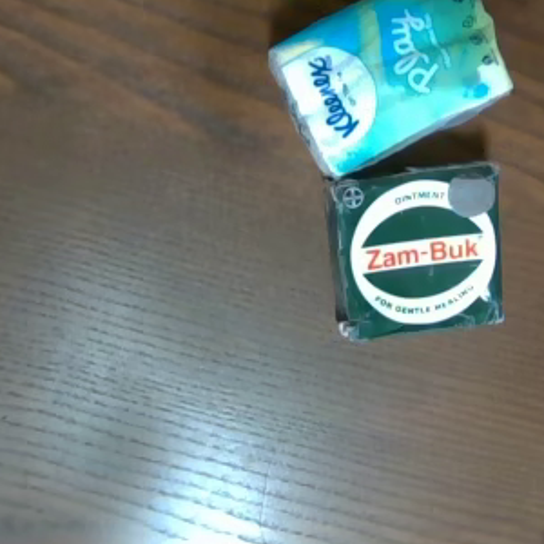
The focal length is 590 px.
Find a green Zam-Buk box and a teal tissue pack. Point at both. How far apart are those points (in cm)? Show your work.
Green Zam-Buk box: pixel (414, 229), depth ~ 22.3 cm
Teal tissue pack: pixel (390, 69), depth ~ 20.2 cm
Difference in the image plane ~ 5.5 cm
Depth difference = 22.3 - 20.2 = 2.1 cm
Distance = sqrt(difference in the image plane**2 + depth difference**2) = sqrt(5.5**2 + 2.1**2) = 5.9 cm
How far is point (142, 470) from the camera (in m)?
0.264
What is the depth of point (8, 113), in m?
0.231
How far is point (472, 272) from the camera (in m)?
0.226
